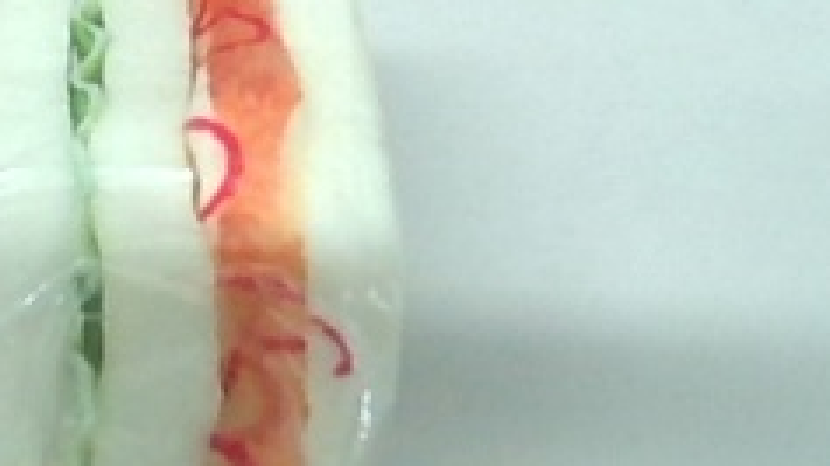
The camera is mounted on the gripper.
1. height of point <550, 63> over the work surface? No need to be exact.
0 mm.
